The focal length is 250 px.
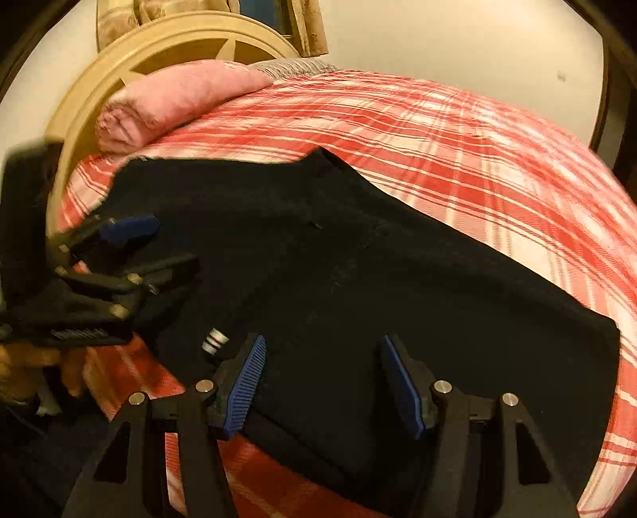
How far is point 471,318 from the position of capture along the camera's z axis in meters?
0.12

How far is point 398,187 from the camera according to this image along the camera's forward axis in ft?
0.74

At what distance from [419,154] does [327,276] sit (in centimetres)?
24.0

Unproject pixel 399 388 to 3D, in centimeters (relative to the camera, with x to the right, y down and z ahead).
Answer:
(3.1, 4.5, 8.5)

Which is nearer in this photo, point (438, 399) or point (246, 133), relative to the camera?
point (438, 399)

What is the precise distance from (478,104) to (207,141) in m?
0.85

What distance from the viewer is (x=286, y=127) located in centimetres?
36.1

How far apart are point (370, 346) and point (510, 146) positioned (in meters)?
0.46

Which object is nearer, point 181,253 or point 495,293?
point 495,293

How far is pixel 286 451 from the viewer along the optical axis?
3.76 inches

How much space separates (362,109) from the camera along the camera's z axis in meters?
0.41

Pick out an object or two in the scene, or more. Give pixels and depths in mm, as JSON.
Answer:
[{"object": "pants", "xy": [339, 259], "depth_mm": 156}]

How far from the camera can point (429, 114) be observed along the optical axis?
1.355ft

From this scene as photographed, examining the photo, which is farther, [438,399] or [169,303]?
[169,303]

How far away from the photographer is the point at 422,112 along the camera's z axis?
1.370ft

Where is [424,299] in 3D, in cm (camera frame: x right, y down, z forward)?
(6.0, 1.5, 13.4)

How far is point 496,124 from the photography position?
1.300ft

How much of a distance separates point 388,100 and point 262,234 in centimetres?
53.8
